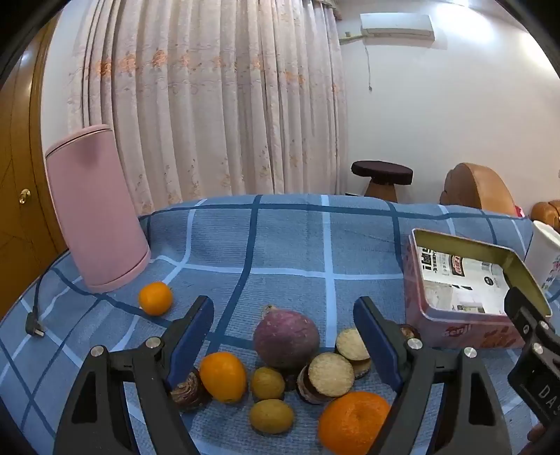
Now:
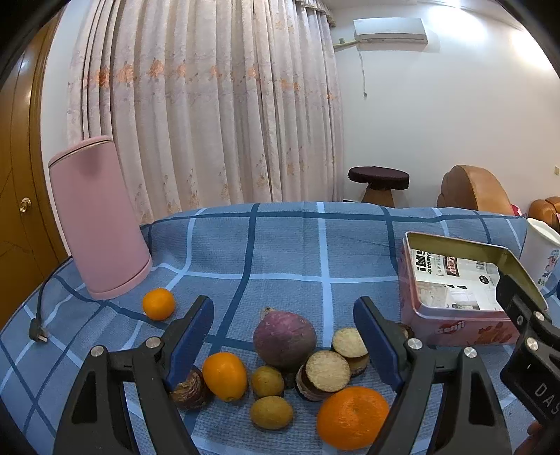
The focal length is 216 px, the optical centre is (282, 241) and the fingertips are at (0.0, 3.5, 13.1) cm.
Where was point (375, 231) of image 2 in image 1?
[380, 227]
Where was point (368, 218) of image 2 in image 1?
[373, 213]
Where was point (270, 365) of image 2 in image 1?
[270, 367]
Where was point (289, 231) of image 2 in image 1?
[292, 224]
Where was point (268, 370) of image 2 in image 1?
[269, 371]
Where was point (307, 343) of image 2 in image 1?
[310, 344]
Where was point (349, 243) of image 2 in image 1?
[354, 238]
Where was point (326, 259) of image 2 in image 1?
[329, 254]
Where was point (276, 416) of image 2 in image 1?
[275, 421]
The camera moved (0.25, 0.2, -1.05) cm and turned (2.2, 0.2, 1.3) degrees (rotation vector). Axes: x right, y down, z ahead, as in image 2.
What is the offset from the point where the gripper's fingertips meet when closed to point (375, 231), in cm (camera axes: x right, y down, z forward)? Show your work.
In image 1: (380, 227)
Lens distortion: small
Corrected for the turn = (380, 227) rotated by (-2.2, -0.2, -1.3) degrees = (379, 233)
Parallax in x = 379 − 375 = 4 px, too small to triangulate
Estimated depth ≈ 29.8 cm
Right of the camera ≈ 13.7 cm
Down from the camera ≈ -1.5 cm
From the fingertips = (right, down, depth) − fingertips = (13.7, -1.5, 29.8) − (0.0, 3.5, 13.1) = (13.7, -5.0, 16.7) cm
Would closing now pinch that exact spot? no
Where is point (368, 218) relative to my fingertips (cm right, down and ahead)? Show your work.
In image 1: (373, 213)
Lens distortion: small
Corrected for the turn = (373, 213) rotated by (-2.2, -0.2, -1.3) degrees = (371, 219)
Parallax in x = 371 − 368 = 3 px, too small to triangulate
Estimated depth ≈ 30.6 cm
Right of the camera ≈ 13.0 cm
Down from the camera ≈ -3.4 cm
From the fingertips = (right, down, depth) − fingertips = (13.0, -3.4, 30.6) − (0.0, 3.5, 13.1) = (13.0, -6.9, 17.5) cm
Would closing now pinch that exact spot? no
